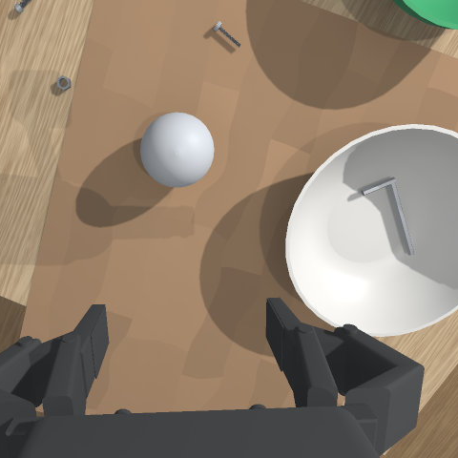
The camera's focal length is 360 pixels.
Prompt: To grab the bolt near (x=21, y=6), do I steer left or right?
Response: Left.

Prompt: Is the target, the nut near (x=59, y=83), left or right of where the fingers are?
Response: Left, as far as I can tell.

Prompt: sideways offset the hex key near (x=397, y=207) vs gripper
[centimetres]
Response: My estimate is 18.4cm right.

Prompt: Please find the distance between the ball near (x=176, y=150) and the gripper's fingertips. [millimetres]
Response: It measures 134mm.

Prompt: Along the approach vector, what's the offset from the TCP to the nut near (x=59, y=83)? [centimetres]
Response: That'd be 16.7cm.

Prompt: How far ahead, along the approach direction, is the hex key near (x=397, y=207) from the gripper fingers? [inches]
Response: About 6.4in, forward only.

